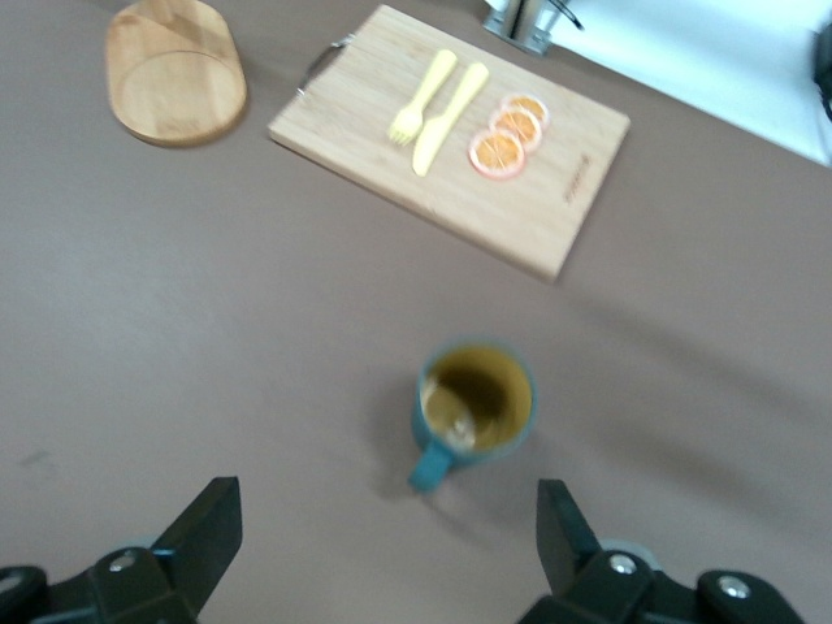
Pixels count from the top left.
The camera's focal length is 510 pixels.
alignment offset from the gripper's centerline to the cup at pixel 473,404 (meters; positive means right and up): 0.056, -0.036
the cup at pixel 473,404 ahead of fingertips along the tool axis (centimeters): 26.5
